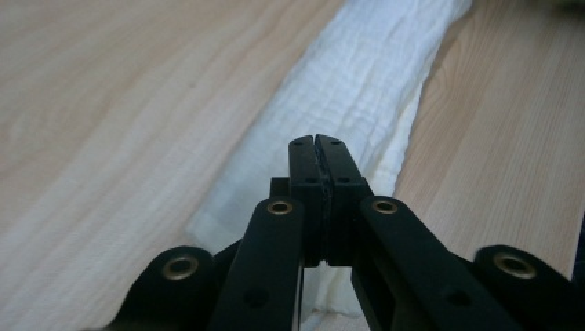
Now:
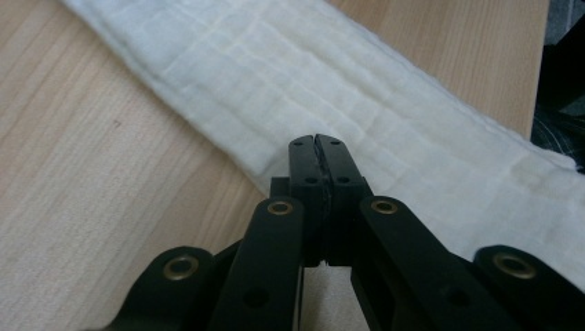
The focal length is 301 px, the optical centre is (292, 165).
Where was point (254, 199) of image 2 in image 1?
hidden
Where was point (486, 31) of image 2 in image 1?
[547, 143]
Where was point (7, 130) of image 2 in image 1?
[235, 144]
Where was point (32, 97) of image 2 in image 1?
[250, 128]
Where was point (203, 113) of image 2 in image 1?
hidden
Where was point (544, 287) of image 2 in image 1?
on the gripper
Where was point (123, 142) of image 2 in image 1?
hidden
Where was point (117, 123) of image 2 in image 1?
hidden
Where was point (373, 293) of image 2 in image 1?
on the gripper
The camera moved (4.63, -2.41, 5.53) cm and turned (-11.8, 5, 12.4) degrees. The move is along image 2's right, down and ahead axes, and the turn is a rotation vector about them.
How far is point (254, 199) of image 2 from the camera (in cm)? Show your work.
Match in image 1: hidden, so can't triangulate
Depth ~ 10.8 cm
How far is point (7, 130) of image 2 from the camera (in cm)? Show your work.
Match in image 1: (235, 144)
Lens distortion: small
Without the rotation = (235, 144) rotated by (11.8, -5, -12.4) degrees = (195, 96)
Shift in x = 195 - 7 = 188 px
Pixels from centre = 195 - 292 = -97 px
Depth = (focal length * move right - pixels from centre * move ahead) / shift = (301 * 4.63 - (-97) * 5.53) / 188 = (1393.63 - (-536.41)) / 188 = 1930.04 / 188 = 10.3 cm
